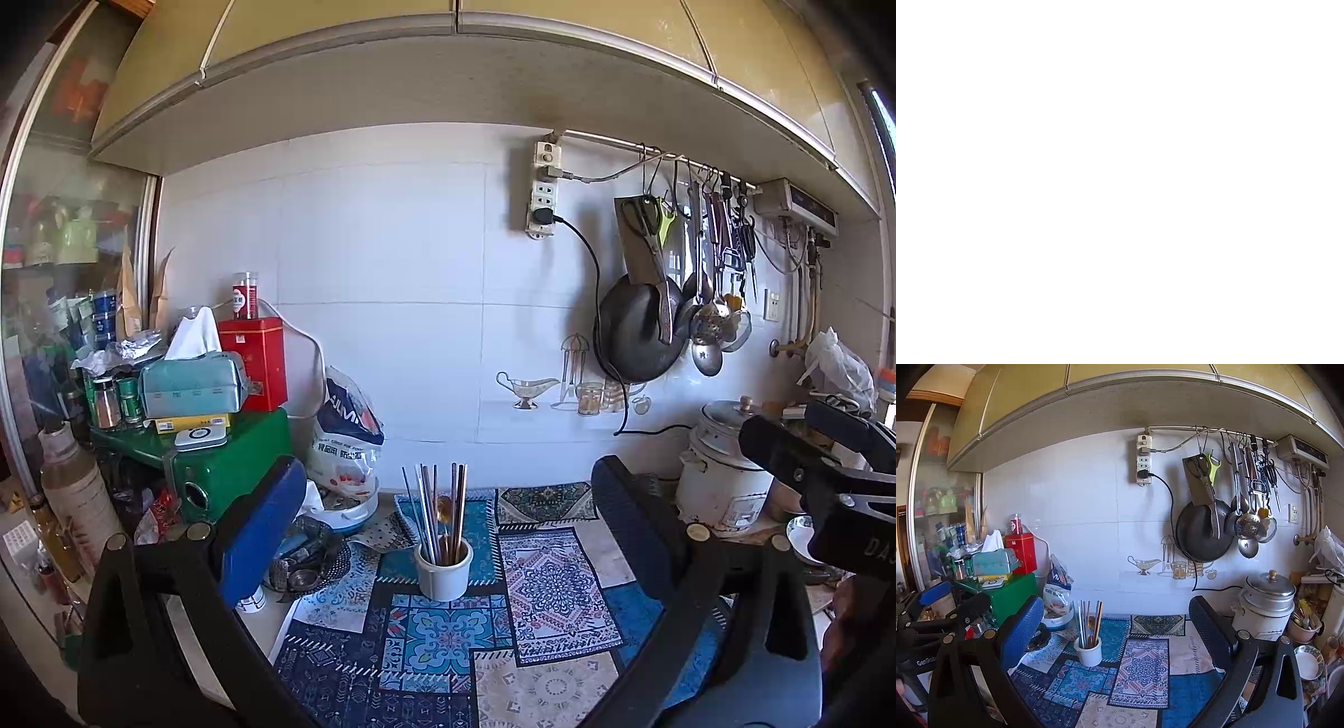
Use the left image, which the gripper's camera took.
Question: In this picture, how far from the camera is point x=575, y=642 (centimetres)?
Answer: ~36.1 cm

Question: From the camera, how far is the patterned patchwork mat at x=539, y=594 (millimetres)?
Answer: ~476 mm

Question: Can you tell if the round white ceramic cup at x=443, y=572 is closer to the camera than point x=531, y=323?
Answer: yes

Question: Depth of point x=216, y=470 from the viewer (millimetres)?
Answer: ~417 mm

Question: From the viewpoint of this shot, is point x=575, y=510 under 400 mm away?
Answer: no

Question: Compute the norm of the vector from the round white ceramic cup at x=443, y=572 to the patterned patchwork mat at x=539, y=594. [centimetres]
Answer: ~18.6 cm

